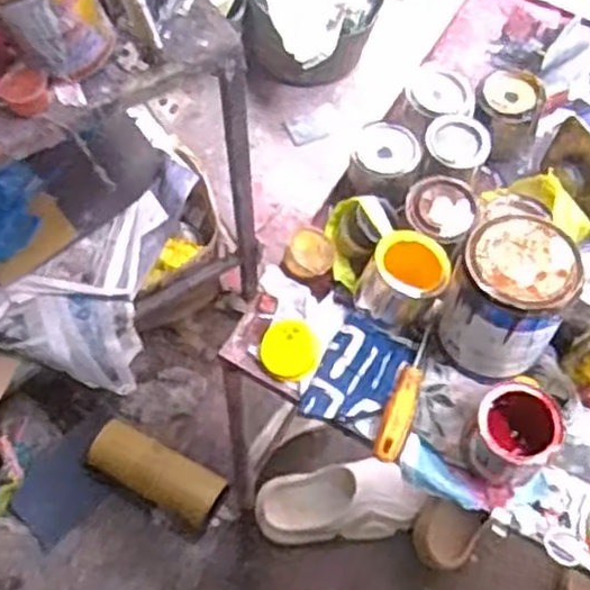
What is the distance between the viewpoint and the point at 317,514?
4.666 ft

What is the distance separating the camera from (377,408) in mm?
769

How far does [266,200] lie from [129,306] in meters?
0.485

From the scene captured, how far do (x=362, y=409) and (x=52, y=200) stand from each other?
79.5cm

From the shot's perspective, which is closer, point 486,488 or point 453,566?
point 486,488

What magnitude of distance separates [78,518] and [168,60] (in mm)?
876

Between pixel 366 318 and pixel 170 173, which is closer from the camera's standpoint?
pixel 366 318

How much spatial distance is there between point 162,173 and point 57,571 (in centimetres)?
69.5

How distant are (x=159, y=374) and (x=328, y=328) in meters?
0.818

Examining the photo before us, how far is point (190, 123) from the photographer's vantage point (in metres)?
1.846

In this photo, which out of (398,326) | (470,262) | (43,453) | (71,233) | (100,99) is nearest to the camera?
(470,262)

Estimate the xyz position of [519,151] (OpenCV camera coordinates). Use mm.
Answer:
(258, -165, 920)

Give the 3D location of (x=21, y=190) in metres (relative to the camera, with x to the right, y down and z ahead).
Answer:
(-0.452, -0.173, 1.343)

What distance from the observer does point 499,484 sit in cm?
74.0

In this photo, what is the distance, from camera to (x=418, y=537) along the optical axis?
139.6cm

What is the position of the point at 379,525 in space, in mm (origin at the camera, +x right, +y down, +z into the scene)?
(143, 388, 1399)

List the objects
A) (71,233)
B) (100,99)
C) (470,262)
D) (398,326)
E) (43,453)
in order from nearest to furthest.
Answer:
(470,262)
(398,326)
(100,99)
(71,233)
(43,453)

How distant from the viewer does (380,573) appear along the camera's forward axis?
4.603 feet

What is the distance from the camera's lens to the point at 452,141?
33.00 inches

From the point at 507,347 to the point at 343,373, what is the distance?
15.6cm

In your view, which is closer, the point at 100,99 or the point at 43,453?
the point at 100,99

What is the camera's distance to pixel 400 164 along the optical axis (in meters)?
0.838

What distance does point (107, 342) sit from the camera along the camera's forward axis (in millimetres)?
1353
